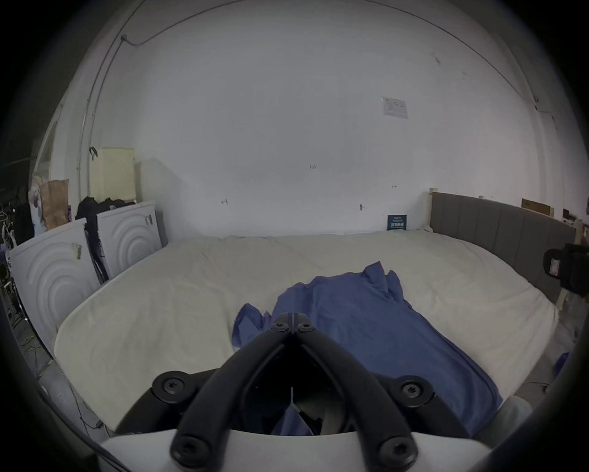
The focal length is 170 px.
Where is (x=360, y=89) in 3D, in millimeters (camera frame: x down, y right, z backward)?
(-1077, 483, -918)

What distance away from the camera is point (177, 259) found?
0.776 meters

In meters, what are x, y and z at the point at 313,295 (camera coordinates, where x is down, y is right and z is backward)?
(0.166, 0.054, -0.476)

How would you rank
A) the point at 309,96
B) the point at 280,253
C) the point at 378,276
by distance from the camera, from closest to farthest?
the point at 378,276, the point at 280,253, the point at 309,96

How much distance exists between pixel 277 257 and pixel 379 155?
99.5 centimetres

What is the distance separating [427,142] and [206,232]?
1.913m

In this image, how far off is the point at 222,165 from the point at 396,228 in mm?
1370

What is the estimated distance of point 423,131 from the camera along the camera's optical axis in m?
0.974

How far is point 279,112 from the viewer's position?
1.000m

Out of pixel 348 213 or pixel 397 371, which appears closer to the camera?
pixel 397 371

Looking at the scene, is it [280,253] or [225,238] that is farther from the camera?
[225,238]

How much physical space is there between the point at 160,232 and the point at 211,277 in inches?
42.23

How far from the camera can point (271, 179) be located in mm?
1137

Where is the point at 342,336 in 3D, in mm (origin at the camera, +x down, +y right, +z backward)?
(219, 104, -336)

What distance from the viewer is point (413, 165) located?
41.93 inches

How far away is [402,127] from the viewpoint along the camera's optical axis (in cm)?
98.6

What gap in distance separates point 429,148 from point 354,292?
136.2cm

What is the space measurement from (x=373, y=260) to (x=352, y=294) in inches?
11.39

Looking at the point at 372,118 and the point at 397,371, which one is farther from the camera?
the point at 372,118

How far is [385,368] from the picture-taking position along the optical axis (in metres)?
0.246

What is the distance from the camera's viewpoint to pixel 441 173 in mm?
1061

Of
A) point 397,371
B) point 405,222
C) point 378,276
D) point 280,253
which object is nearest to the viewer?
point 397,371

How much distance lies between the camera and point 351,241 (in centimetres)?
96.8
